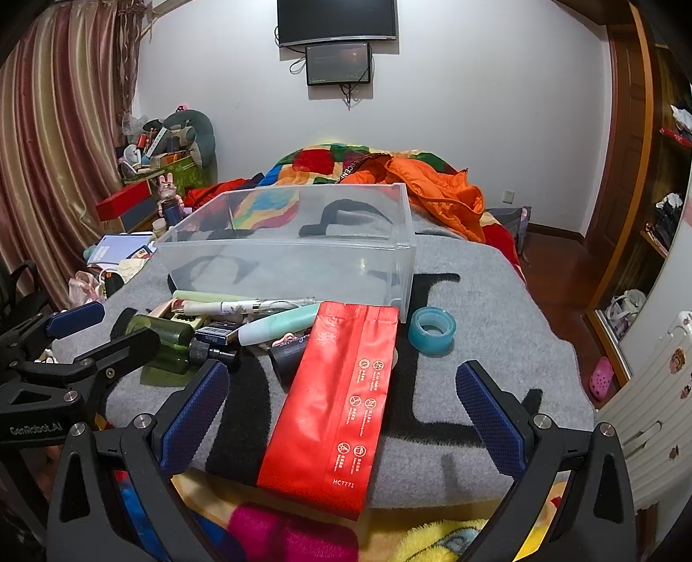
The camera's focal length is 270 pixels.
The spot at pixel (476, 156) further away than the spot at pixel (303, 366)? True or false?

True

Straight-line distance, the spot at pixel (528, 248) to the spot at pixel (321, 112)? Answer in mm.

1703mm

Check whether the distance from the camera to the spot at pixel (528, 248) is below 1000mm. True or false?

False

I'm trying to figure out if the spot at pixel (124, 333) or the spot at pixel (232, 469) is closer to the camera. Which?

The spot at pixel (232, 469)

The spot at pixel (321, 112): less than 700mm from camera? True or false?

False

